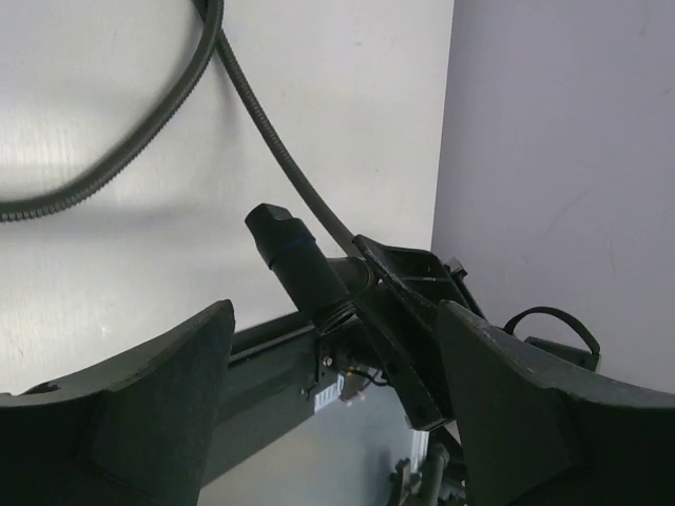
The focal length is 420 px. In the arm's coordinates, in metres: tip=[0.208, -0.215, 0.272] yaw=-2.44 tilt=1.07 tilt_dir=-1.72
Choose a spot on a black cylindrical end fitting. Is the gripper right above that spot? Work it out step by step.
Black cylindrical end fitting: at (289, 250)
Going straight down, the gripper lands at: (51, 229)
Error right in the image ≈ 0.015 m
Error up in the image ≈ 0.013 m, after correcting for the viewing angle (in raw pixels, the point is below the landing spot)
Image right, in the arm's axes = (cos(yaw), sin(yaw)) = (cos(-2.44), sin(-2.44)) = (-0.764, -0.645)
Image up, in the arm's axes = (-sin(yaw), cos(yaw)) = (0.645, -0.764)
Move = error right × image right + error up × image up = 0.015 × (-0.764, -0.645) + 0.013 × (0.645, -0.764) = (-0.003, -0.020) m
Target = tip + move = (0.208, -0.215) + (-0.003, -0.020) = (0.205, -0.235) m
Distance to move = √((-0.003)² + (-0.020)²) = 0.02022 m
Lined up (within 0.02 m)? 0.02022 ≥ 0.02, so no
